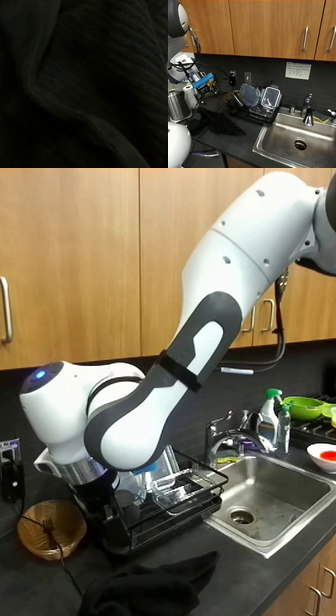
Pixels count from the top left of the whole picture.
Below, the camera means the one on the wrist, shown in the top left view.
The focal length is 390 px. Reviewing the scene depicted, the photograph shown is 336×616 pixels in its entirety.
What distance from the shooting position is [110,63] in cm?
27.4

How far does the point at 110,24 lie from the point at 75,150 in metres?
0.094

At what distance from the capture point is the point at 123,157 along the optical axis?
236 millimetres

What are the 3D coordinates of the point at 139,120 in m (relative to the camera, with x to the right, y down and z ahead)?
(0.033, 0.023, 0.254)

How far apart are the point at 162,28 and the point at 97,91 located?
7.6cm

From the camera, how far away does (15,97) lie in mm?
341

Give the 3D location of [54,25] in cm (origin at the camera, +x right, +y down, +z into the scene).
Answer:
(-2.5, -4.9, 32.8)

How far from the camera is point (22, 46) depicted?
0.316m

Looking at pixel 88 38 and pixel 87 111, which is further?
pixel 88 38

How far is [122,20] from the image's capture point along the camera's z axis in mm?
279

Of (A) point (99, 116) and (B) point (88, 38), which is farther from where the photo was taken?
(B) point (88, 38)

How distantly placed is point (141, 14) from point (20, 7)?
0.113m

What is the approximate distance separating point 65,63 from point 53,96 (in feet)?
0.117

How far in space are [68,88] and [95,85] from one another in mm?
21

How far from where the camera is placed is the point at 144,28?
27.3 cm

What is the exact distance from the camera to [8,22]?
0.341m

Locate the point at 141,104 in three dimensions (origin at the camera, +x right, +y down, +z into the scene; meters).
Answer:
(0.034, 0.013, 0.253)

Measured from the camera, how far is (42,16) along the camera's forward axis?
32.7 centimetres

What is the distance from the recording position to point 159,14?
33.2 centimetres
